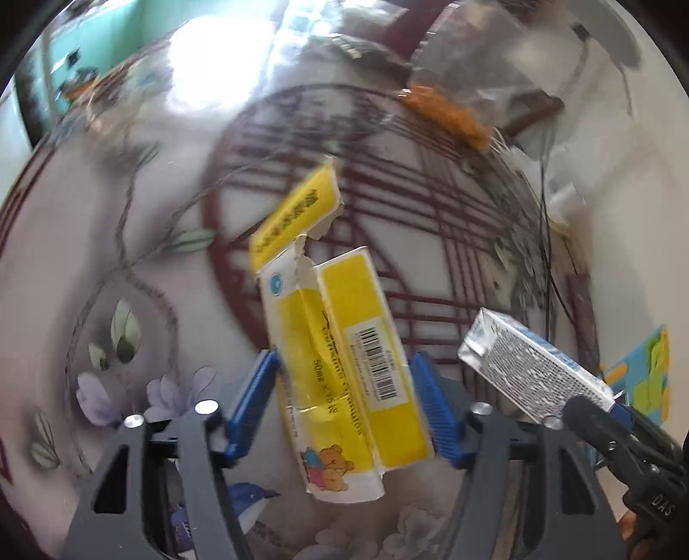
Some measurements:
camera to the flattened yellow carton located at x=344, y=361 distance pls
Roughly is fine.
10 cm from the camera.
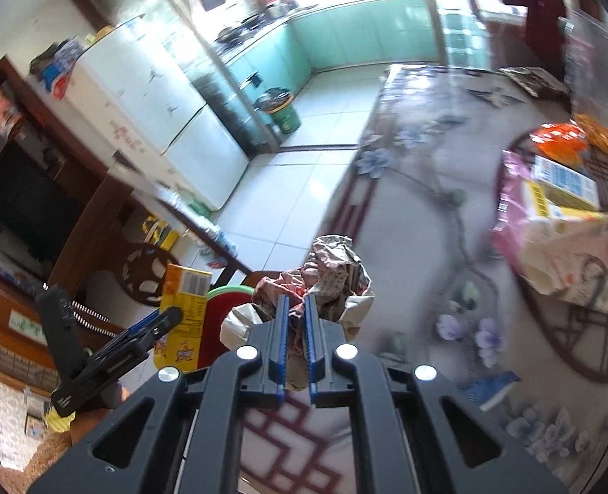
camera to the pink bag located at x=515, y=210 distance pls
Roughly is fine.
20 cm from the camera.
